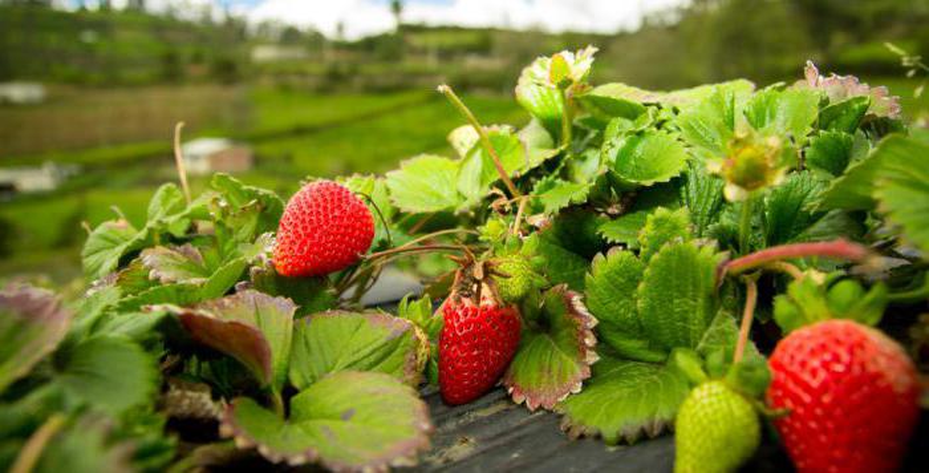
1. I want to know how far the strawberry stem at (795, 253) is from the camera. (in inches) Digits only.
9.4
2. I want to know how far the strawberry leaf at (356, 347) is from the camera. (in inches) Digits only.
11.0
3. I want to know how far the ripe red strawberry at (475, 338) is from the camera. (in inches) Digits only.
11.5
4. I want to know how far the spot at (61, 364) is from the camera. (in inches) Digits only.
9.3
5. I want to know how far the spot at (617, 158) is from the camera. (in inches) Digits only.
12.8
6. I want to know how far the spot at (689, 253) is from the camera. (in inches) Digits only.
10.6
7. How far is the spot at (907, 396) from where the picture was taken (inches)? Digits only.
8.6
